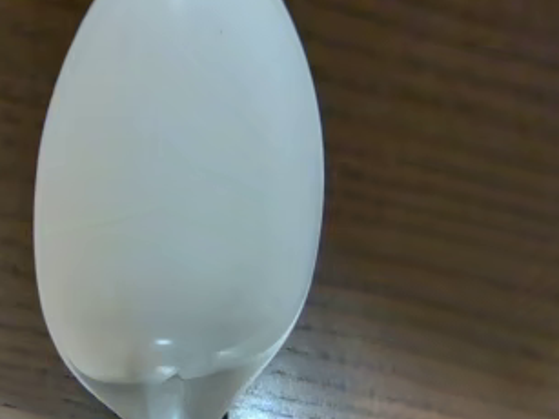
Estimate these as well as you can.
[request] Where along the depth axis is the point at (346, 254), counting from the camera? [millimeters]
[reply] 86 mm
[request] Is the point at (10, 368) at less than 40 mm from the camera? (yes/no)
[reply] no
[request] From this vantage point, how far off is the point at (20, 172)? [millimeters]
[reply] 72 mm
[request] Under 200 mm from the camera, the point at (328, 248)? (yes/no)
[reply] yes
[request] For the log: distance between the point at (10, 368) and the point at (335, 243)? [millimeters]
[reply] 51 mm
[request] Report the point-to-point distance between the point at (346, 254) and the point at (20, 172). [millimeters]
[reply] 46 mm
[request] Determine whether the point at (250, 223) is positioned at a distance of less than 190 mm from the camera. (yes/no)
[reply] yes
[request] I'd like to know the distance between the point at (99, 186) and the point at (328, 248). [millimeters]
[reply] 33 mm
